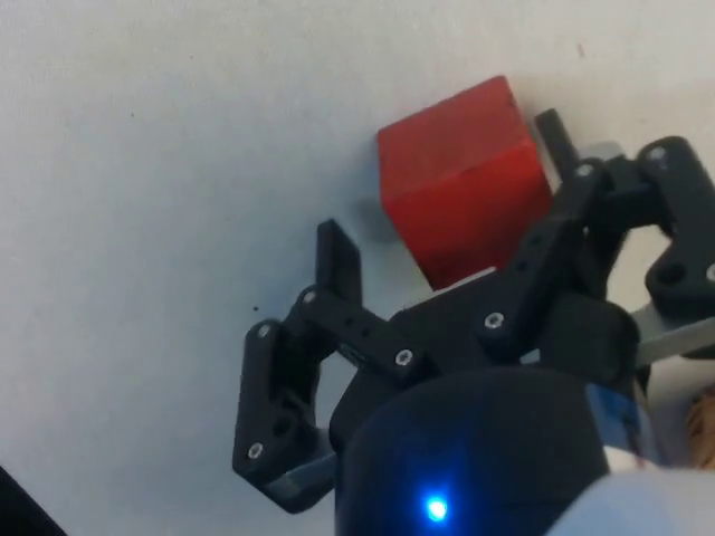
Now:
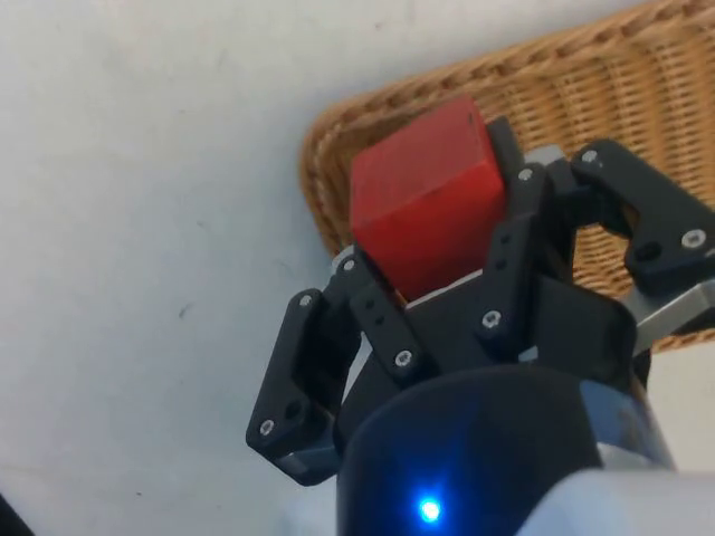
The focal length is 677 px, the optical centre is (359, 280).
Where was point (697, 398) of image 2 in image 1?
out of view
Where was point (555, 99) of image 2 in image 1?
out of view
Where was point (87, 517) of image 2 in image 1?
out of view
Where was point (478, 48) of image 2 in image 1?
out of view
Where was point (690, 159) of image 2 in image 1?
out of view
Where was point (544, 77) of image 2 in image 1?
out of view
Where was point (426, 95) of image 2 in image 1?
out of view
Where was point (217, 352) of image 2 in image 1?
out of view
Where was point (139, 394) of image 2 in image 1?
out of view
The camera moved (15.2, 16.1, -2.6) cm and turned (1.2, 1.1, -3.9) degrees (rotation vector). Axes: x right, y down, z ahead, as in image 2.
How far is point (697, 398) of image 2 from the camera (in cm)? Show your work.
Match in image 1: out of view, so can't triangulate
Estimated depth ≈ 48.5 cm
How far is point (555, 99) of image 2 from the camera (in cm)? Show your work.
Match in image 1: out of view, so can't triangulate
Estimated depth ≈ 35.0 cm
